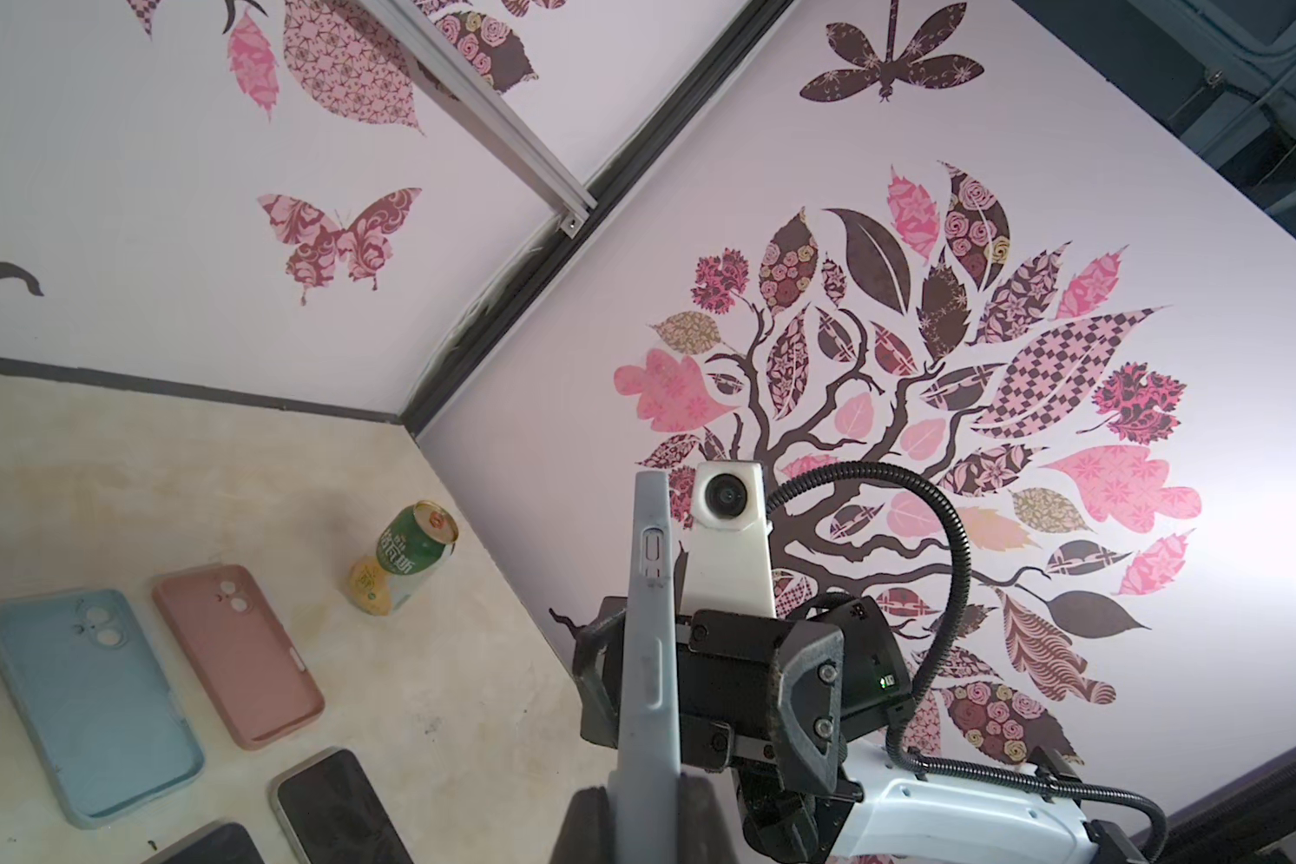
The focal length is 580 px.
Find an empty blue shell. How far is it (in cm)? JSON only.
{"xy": [94, 702], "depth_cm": 38.1}
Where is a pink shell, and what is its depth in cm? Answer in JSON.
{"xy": [237, 651], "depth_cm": 47.6}
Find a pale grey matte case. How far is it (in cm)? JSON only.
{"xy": [649, 643], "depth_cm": 12.1}
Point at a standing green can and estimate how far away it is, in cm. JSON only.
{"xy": [404, 556], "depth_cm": 58.1}
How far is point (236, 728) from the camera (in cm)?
43.2
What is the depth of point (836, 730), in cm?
25.6
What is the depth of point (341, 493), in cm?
70.7
